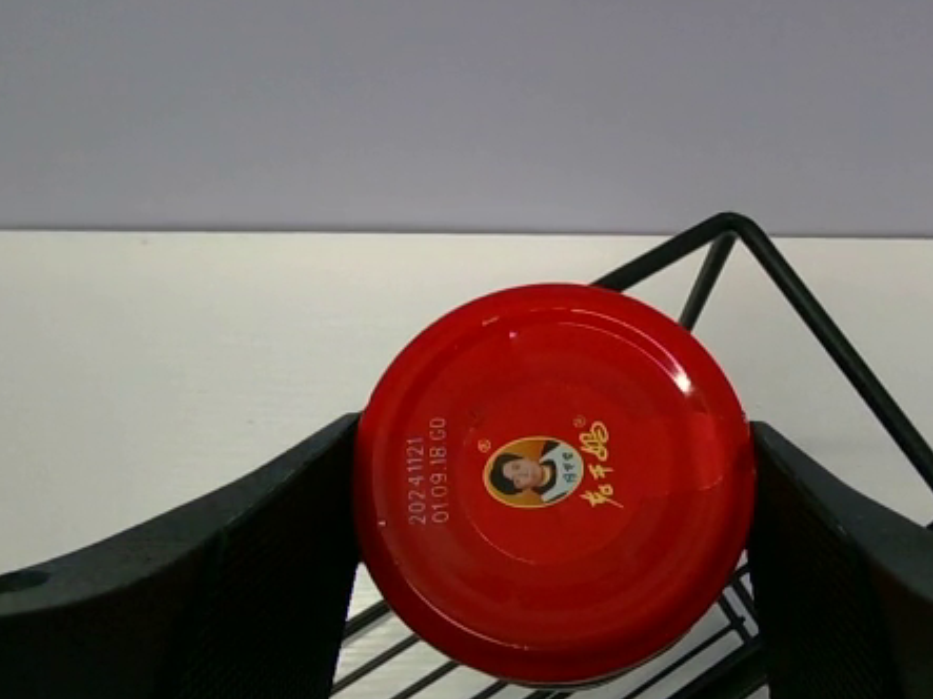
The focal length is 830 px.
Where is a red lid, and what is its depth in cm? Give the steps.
Pixel: (554, 455)
Endpoints: (553, 285), (553, 683)
Size in pixels = 683 - 285 = 398 px
True size ≈ 6.0 cm
Distance from the camera = focal length × true size / size in pixels = 830 × 6.0 / 398 = 12.5 cm
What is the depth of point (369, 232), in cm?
44.8
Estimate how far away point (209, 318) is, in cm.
42.3
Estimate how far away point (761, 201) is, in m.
0.43
